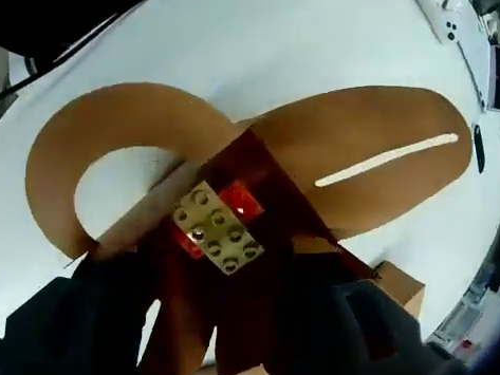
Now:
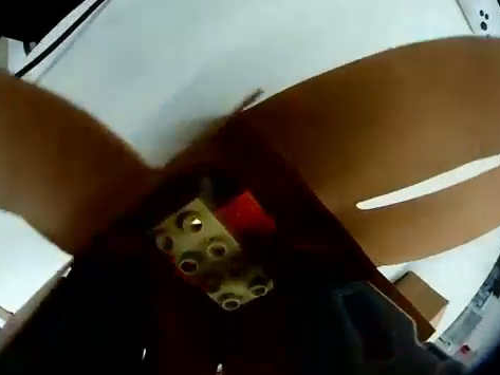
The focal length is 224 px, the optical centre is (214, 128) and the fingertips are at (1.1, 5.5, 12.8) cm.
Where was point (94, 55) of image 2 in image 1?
[99, 75]
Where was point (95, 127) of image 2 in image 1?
[104, 136]
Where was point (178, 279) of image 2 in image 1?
[185, 253]
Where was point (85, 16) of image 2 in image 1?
[89, 40]
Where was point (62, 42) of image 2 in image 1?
[67, 62]
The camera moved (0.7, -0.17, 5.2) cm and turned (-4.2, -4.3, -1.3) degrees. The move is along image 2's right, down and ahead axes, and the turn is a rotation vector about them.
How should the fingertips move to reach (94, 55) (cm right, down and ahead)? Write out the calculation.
In image 1: (99, 75)
Lens distortion: too large to triangulate
Depth ≈ 14.8 cm
Right of the camera ≈ -9.3 cm
Down from the camera ≈ -5.6 cm
From the fingertips = (right, down, depth) - fingertips = (-9.3, -5.6, 14.8) - (1.1, 5.5, 12.8) = (-10.4, -11.1, 2.0) cm
Between the fingers? no
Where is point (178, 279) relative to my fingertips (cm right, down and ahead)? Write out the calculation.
In image 1: (185, 253)
Lens distortion: too large to triangulate
Depth ≈ 9.2 cm
Right of the camera ≈ -1.8 cm
Down from the camera ≈ 7.6 cm
From the fingertips = (right, down, depth) - fingertips = (-1.8, 7.6, 9.2) - (1.1, 5.5, 12.8) = (-2.9, 2.1, -3.6) cm
Between the fingers? no
